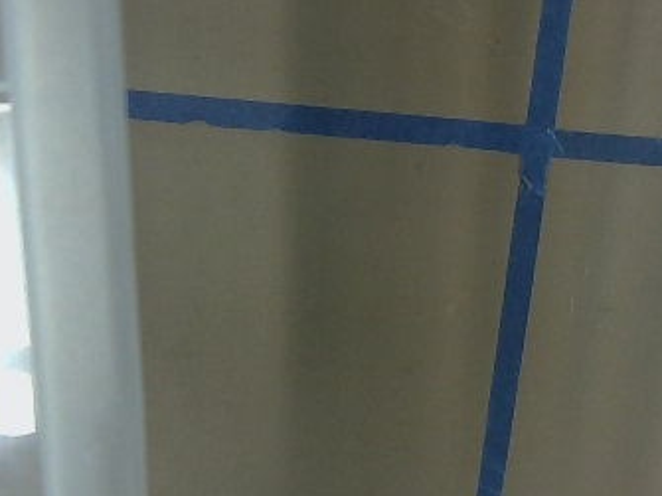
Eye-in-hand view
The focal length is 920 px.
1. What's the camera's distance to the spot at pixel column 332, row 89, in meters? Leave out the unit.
0.308
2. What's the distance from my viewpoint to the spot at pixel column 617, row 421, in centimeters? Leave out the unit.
34.4
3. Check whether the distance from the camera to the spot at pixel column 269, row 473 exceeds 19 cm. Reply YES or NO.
YES
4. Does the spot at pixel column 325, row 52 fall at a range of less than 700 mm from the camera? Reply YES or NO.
YES
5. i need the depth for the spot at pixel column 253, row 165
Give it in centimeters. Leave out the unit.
31.9
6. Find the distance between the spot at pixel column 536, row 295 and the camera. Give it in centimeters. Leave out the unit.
32.9
